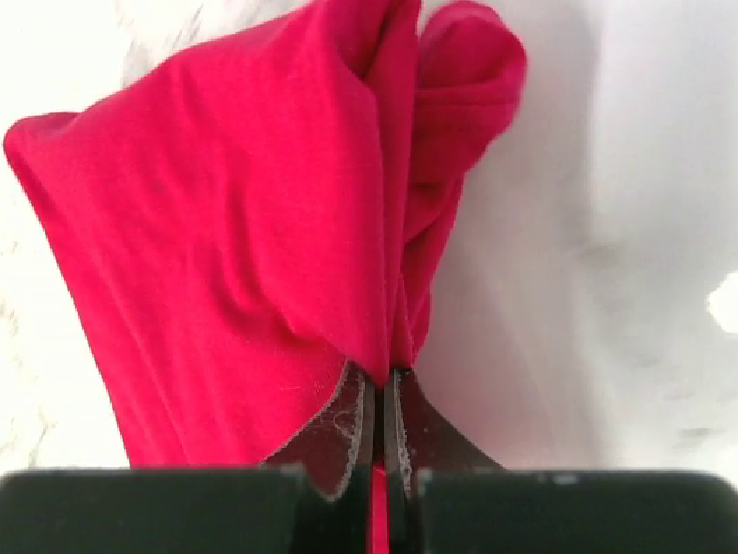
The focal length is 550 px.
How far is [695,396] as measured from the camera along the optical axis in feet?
0.54

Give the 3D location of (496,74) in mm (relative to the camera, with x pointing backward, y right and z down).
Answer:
(-151, 35, -56)

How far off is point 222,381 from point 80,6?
0.622 ft

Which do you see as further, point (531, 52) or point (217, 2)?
point (217, 2)

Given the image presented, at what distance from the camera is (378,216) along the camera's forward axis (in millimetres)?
135

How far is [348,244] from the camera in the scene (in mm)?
136

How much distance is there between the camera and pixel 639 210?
0.16 meters

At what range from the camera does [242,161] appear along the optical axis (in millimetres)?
172

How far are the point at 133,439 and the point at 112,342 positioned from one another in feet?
0.16

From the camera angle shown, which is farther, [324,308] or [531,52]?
[531,52]

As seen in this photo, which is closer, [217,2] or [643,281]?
[643,281]

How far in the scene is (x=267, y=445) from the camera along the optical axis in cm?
18.0

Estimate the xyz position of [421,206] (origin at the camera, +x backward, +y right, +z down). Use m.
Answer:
(-0.158, 0.015, -0.020)

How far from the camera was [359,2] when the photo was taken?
0.14m

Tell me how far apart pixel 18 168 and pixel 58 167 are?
3.5cm

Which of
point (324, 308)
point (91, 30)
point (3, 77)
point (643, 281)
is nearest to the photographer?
point (324, 308)

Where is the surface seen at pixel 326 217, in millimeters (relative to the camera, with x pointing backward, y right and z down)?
(-142, -11, -15)

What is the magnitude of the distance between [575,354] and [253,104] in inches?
5.09

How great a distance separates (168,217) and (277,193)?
0.06 m

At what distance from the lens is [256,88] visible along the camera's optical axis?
0.16 metres

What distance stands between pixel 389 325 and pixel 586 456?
0.10 metres

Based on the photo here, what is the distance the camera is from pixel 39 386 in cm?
34.0

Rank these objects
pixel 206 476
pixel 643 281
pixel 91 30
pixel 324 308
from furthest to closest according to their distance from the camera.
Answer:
pixel 91 30 > pixel 643 281 > pixel 324 308 > pixel 206 476
